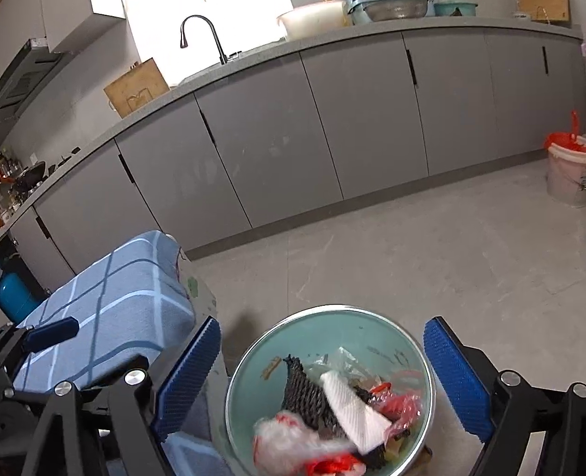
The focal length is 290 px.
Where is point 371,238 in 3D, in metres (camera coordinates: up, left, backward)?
(-0.003, -0.297, -1.059)

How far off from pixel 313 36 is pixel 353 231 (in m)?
0.781

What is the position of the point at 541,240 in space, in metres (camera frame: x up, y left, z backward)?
(-0.002, -0.856, -0.714)

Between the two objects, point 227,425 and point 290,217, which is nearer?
point 227,425

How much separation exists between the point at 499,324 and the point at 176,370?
785 mm

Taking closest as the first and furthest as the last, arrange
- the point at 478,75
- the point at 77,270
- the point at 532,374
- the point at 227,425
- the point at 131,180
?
the point at 227,425, the point at 532,374, the point at 478,75, the point at 131,180, the point at 77,270

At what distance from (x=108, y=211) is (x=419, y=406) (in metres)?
1.453

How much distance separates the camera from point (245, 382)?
0.974 ft

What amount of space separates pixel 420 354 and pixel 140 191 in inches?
49.81

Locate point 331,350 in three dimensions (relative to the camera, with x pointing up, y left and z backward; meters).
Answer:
(-0.146, -0.048, -0.348)

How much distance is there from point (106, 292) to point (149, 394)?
1.289ft

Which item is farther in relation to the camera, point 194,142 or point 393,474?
point 194,142

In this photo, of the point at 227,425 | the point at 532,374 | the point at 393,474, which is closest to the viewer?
the point at 393,474

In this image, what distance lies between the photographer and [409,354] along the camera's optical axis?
261mm

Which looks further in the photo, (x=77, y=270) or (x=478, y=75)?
(x=77, y=270)

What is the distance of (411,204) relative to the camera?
3.775 ft

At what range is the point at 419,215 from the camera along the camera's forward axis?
107.3 cm

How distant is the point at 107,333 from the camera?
28.1cm

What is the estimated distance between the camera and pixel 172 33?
1.240 m

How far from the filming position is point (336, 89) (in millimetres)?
956

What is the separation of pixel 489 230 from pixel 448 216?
0.181 meters

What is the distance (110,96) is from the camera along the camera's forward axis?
1.214 m

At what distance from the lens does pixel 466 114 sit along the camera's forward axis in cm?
97.7
